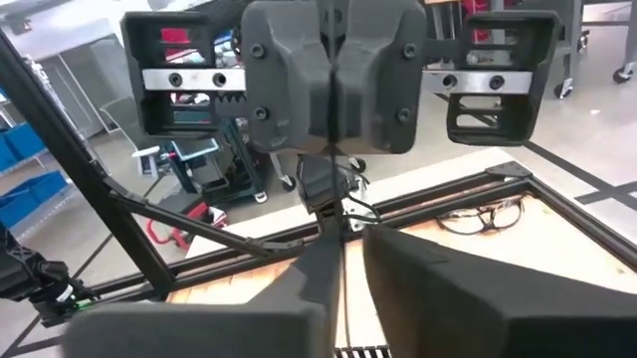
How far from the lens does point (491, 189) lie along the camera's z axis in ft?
1.932

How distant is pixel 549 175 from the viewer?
190.1cm

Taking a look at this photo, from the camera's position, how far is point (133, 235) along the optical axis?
0.581m

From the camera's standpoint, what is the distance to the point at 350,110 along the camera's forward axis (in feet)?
0.332

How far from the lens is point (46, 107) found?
477 mm

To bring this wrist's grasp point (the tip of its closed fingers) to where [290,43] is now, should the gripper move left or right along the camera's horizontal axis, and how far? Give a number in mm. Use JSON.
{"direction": "left", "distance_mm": 21}

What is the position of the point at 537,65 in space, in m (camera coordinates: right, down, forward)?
(0.094, -0.050, 0.137)

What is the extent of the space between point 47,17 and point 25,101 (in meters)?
4.739

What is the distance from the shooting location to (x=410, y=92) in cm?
12.8

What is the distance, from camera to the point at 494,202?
0.579m

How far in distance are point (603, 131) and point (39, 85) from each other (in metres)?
2.818

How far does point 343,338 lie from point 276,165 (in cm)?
263.3

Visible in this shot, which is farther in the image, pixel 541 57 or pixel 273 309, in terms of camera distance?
pixel 541 57

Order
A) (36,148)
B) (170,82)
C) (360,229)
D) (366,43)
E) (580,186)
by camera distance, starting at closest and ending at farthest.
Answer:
(366,43)
(170,82)
(360,229)
(580,186)
(36,148)

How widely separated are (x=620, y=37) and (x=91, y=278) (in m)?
5.243

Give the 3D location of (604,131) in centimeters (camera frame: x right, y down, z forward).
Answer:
(187.7, -32.7, 210.1)

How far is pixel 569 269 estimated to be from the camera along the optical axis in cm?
42.8

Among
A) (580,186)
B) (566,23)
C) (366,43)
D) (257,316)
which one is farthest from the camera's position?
(566,23)

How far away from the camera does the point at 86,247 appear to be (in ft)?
9.360

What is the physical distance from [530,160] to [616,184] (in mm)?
464

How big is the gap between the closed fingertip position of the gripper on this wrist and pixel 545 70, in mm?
112

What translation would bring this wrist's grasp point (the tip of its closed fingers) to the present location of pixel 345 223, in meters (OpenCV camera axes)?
(0.040, 0.062, 0.511)

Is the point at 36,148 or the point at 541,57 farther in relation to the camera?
the point at 36,148

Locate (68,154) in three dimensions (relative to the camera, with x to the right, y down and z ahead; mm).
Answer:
(-396, -42, 503)

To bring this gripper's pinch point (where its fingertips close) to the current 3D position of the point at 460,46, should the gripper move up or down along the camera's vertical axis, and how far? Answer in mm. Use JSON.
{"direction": "up", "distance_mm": 81}

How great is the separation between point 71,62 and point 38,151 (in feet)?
5.028

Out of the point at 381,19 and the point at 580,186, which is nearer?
the point at 381,19
